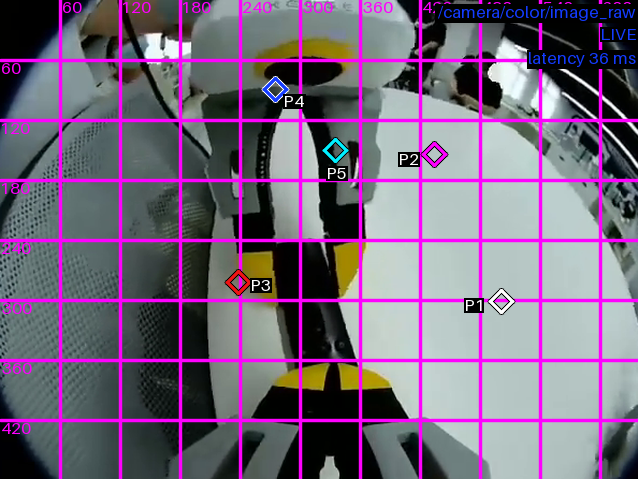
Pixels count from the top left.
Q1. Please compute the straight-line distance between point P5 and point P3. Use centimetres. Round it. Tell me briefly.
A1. Around 12 cm.

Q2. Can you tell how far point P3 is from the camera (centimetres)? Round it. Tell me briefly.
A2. 17 cm.

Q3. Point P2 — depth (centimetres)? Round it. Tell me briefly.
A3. Close to 32 cm.

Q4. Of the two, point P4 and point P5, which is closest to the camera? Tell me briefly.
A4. Point P4 sits closer.

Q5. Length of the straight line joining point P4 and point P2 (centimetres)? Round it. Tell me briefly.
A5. Somewhere around 32 cm.

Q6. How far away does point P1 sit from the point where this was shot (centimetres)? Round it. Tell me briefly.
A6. 16 cm or so.

